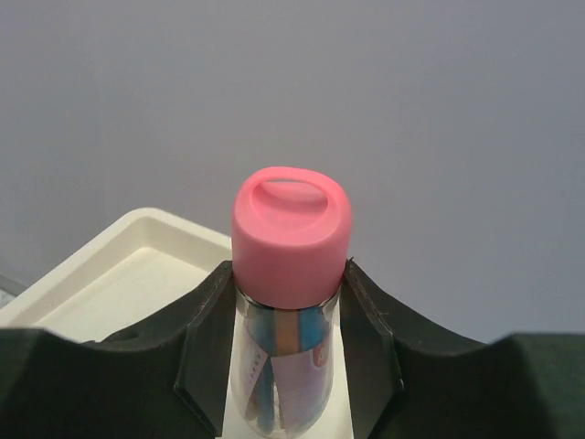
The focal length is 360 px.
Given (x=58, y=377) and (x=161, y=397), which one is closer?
(x=58, y=377)

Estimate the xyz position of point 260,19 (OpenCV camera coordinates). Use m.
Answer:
(-0.028, -0.175, 0.306)

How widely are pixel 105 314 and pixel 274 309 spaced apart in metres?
0.218

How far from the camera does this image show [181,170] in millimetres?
399

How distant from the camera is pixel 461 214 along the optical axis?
1.040ft

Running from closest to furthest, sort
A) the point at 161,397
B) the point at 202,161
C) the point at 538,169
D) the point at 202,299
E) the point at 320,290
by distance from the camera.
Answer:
1. the point at 161,397
2. the point at 202,299
3. the point at 320,290
4. the point at 538,169
5. the point at 202,161

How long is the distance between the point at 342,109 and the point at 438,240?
150 millimetres

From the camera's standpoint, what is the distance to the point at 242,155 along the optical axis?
366mm

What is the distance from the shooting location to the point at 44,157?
463 millimetres

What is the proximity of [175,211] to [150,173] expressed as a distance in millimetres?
53

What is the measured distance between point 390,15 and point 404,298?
0.866ft

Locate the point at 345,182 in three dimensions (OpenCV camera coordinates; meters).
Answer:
(0.050, -0.039, 0.341)

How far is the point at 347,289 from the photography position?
124 millimetres

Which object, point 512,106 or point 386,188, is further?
point 386,188

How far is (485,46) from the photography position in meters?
0.260

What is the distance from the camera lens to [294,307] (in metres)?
0.127

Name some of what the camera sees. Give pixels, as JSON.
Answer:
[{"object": "pink-capped clear tube", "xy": [291, 301]}]

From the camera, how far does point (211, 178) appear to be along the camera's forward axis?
1.282 feet
